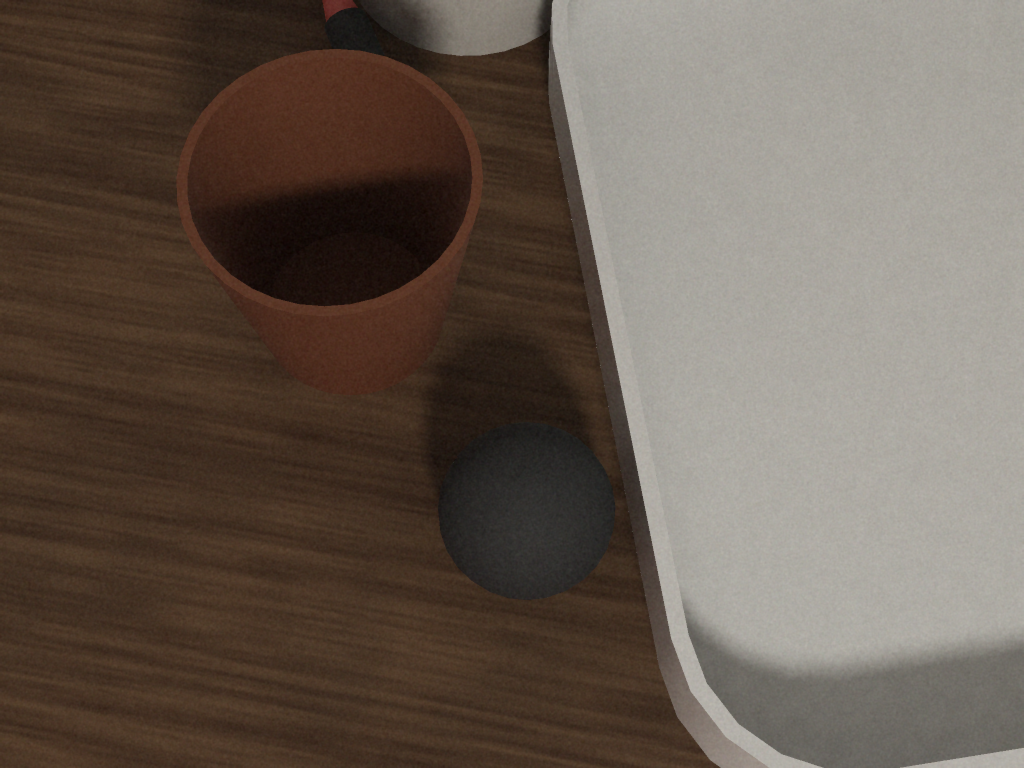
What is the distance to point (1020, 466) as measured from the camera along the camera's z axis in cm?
52.0

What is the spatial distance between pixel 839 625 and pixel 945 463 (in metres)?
0.064

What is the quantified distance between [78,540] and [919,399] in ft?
0.878

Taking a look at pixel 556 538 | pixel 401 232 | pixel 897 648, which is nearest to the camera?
pixel 556 538

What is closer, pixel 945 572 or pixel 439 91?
pixel 439 91

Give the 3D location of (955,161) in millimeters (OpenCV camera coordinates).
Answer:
(151, -76, 563)

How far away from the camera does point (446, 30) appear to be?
0.567 meters

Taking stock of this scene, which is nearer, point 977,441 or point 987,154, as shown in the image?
point 977,441

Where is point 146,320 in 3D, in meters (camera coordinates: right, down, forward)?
(-0.119, -0.021, 0.539)

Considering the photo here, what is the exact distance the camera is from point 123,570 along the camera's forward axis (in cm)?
50.6

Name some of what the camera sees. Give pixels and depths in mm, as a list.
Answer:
- cup (334, 211): 537 mm

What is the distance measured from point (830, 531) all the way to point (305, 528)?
0.532 ft

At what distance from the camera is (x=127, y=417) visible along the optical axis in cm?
52.6

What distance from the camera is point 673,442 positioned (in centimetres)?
52.2

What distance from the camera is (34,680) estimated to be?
492 millimetres

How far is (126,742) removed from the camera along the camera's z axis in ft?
1.594

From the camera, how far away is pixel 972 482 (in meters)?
0.518

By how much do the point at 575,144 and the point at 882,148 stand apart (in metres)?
0.113
